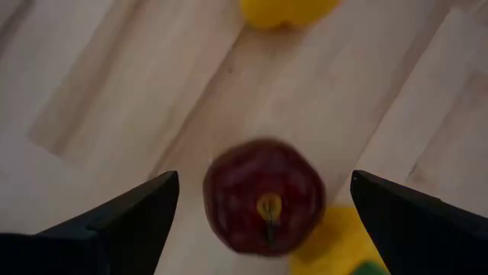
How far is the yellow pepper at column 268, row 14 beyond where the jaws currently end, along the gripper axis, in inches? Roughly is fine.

3 inches

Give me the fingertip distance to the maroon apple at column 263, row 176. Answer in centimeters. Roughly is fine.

4 centimeters

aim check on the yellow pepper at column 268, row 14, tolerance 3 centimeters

no

